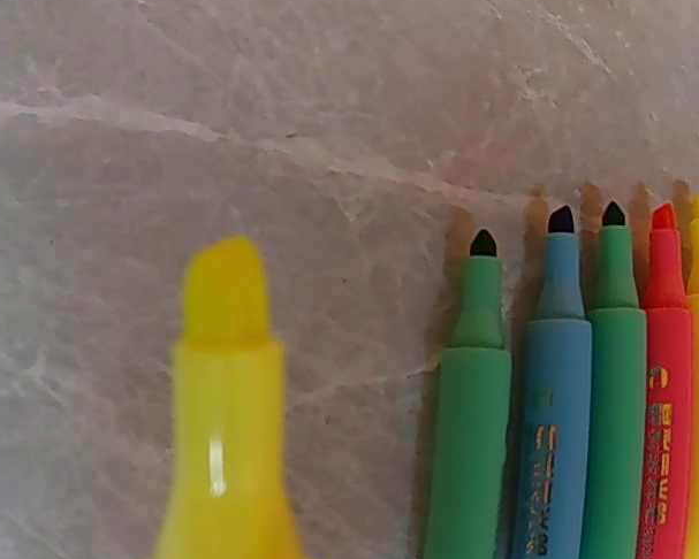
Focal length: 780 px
Which of the uncapped yellow pen seen at (225, 495) or the point at (385, 255) is the shorter distance from the camera? Answer: That would be the uncapped yellow pen seen at (225, 495).
Quick one: the point at (658, 217) nearer the lens than the point at (549, 483)? Answer: no
Need depth of the point at (325, 408) from the camera. Measure in inches. Answer: Close to 6.1 in.
Let me know the depth of the point at (339, 61). Measure in inches. Answer: 6.6 in from the camera.
Checking: how far is the point at (655, 296) from my camera right now (inches)? Answer: It's 6.7 in away.
